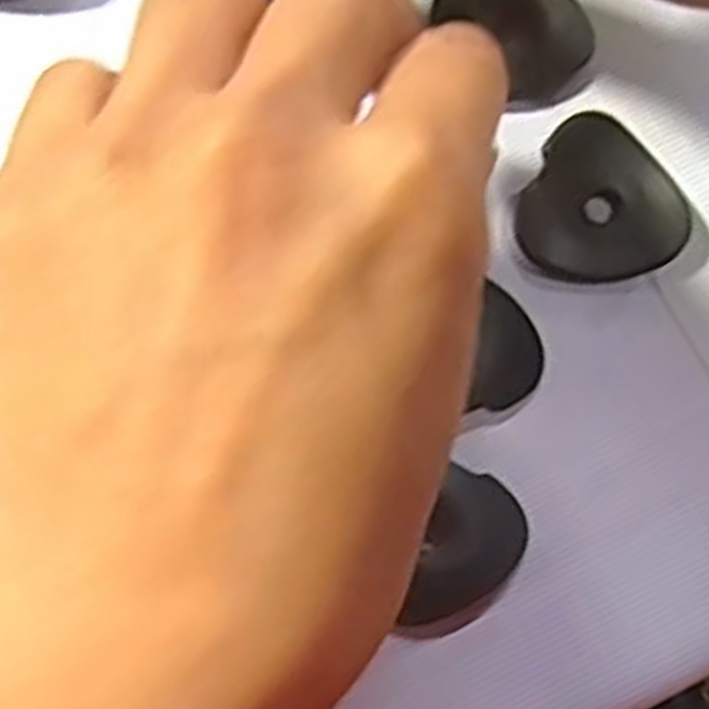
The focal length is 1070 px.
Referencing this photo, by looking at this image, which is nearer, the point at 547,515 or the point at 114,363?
the point at 114,363

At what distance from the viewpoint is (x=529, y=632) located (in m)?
0.213

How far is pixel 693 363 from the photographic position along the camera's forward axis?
0.230m

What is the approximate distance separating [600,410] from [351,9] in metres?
0.107

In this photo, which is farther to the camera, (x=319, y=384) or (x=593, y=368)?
(x=593, y=368)

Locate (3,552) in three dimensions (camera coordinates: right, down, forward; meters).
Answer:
(-0.046, 0.026, 0.135)

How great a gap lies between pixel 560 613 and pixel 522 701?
1.9 centimetres

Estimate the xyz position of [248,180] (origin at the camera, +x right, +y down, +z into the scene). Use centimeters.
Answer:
(-1.2, -2.0, 12.5)

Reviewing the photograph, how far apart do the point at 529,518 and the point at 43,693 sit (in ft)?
0.386

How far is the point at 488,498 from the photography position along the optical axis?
0.710ft

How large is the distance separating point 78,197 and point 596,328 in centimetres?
12.9

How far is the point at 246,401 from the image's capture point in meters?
0.125

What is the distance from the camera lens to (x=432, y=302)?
0.130 m

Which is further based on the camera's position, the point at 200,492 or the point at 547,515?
the point at 547,515

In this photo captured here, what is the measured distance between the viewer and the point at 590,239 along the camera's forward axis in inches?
9.11

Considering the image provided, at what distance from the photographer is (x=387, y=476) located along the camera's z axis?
13.1 centimetres

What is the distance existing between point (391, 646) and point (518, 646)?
2.6 cm

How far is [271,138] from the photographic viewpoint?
12.7cm

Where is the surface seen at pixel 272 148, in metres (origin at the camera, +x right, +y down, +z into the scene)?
(-0.010, -0.024, 0.127)

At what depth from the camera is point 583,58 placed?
24.5 centimetres

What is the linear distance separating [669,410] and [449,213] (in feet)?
0.373
